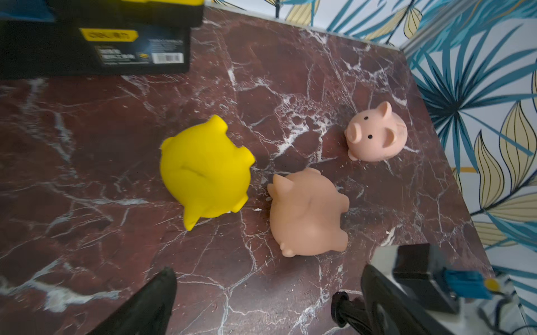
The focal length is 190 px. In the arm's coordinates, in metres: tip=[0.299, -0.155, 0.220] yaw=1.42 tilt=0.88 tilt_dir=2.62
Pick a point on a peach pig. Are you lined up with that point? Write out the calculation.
Peach pig: pixel (307, 215)
Spot straight below the gripper: (211, 249)
Gap right in the picture ~ 0.101 m
Gap up in the picture ~ 0.041 m
Picture right, in the arm's axes = (cos(yaw), sin(yaw)) = (cos(1.42), sin(1.42)) = (0.150, 0.989)
Picture up, in the arm's axes = (-sin(yaw), cos(yaw)) = (-0.989, 0.150)
Move = gap right * picture right + gap up * picture up = 0.101 * (0.150, 0.989) + 0.041 * (-0.989, 0.150) = (-0.025, 0.106) m
Target = tip + move = (0.299, -0.155) + (-0.025, 0.106) = (0.274, -0.049) m
Length of the move = sqrt((-0.025)**2 + 0.106**2) = 0.109 m
Lined up (within 0.02 m)? 0.109 >= 0.02, so no
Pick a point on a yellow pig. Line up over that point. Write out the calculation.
Yellow pig: pixel (203, 173)
Spot straight below the gripper: (211, 249)
Gap right in the picture ~ -0.029 m
Gap up in the picture ~ 0.078 m
Picture right, in the arm's axes = (cos(yaw), sin(yaw)) = (cos(1.42), sin(1.42)) = (0.150, 0.989)
Picture up, in the arm's axes = (-sin(yaw), cos(yaw)) = (-0.989, 0.150)
Move = gap right * picture right + gap up * picture up = -0.029 * (0.150, 0.989) + 0.078 * (-0.989, 0.150) = (-0.081, -0.017) m
Target = tip + move = (0.299, -0.155) + (-0.081, -0.017) = (0.218, -0.172) m
Length of the move = sqrt((-0.081)**2 + (-0.017)**2) = 0.083 m
Lined up before moving (within 0.02 m)? 0.083 >= 0.02, so no
